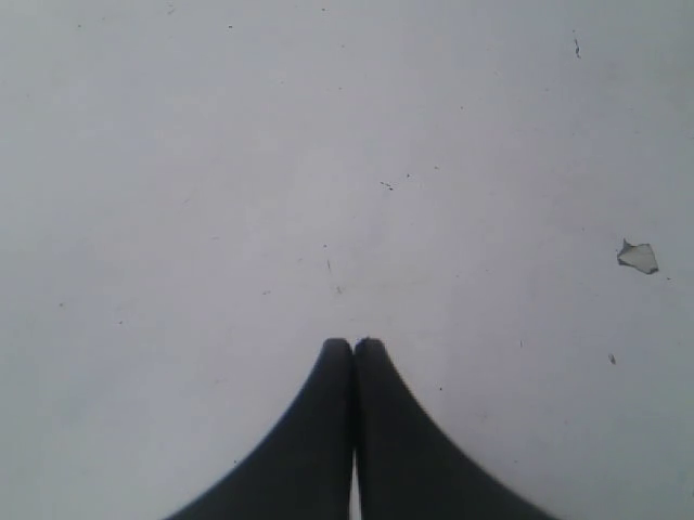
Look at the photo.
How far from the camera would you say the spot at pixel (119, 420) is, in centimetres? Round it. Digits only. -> 21
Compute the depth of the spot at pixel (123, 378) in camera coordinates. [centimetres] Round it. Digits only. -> 22
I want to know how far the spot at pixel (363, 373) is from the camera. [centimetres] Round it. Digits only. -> 10
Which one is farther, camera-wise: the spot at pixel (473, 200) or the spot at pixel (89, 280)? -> spot at pixel (473, 200)
